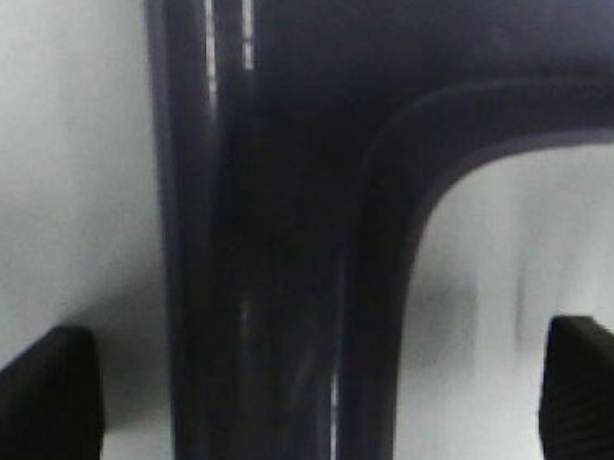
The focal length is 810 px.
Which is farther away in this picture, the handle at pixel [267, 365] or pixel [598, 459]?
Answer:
the handle at pixel [267, 365]
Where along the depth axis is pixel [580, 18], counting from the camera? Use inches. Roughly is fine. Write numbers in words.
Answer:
five inches
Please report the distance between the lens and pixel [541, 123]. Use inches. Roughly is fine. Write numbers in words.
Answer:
five inches
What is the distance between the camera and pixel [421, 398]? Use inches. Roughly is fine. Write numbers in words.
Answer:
five inches
